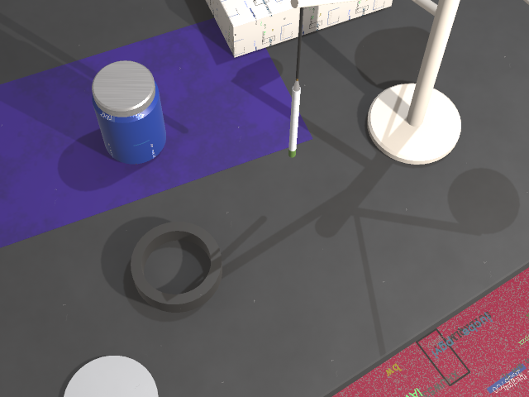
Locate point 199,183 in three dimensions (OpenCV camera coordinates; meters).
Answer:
(-0.077, -0.018, 0.999)

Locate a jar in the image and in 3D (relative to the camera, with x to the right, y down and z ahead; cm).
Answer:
[129,112], at (-14.6, -9.4, 91.5)

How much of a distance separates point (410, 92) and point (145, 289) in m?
0.409

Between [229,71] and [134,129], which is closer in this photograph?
[134,129]

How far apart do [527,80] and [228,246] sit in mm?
442

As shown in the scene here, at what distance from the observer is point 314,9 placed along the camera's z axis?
1.070 m

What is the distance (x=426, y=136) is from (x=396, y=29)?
0.586ft

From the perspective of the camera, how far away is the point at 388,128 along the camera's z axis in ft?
3.349

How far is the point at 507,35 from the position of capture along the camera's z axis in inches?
43.64

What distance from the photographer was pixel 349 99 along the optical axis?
3.471 feet

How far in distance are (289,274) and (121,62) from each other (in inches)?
11.85

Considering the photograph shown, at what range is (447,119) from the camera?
1.028 m

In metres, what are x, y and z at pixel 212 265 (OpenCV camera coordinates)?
(-0.057, 0.073, 0.922)

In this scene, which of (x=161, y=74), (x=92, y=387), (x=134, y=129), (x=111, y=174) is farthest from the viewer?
(x=161, y=74)

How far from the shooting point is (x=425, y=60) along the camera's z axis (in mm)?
919

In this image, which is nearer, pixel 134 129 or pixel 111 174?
pixel 134 129

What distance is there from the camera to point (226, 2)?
1053 mm

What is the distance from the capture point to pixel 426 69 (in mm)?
928
